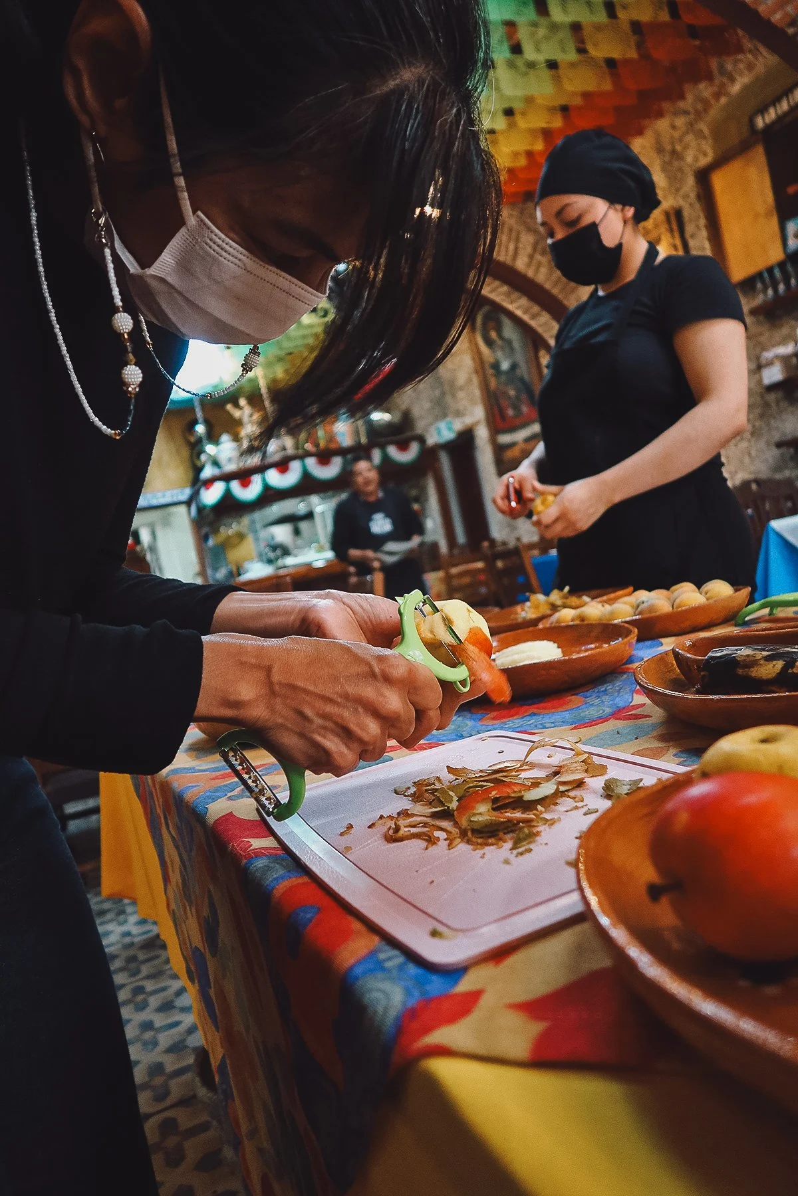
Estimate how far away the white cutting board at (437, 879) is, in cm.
63.3
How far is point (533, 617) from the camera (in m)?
1.925
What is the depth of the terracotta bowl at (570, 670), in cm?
129.9
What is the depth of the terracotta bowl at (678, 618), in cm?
157.7
